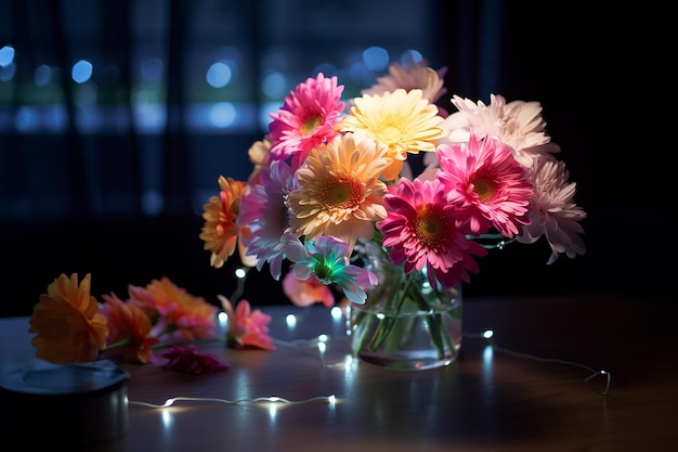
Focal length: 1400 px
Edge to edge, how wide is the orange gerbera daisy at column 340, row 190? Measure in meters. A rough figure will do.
about 0.09 meters
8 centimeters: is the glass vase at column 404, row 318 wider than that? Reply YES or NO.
YES
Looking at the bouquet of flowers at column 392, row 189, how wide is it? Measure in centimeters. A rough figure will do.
about 33 centimeters
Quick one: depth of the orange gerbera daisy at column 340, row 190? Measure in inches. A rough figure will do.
about 49 inches
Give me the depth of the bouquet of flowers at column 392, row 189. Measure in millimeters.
about 1255 millimeters
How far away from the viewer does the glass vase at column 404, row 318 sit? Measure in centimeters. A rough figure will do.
about 133 centimeters
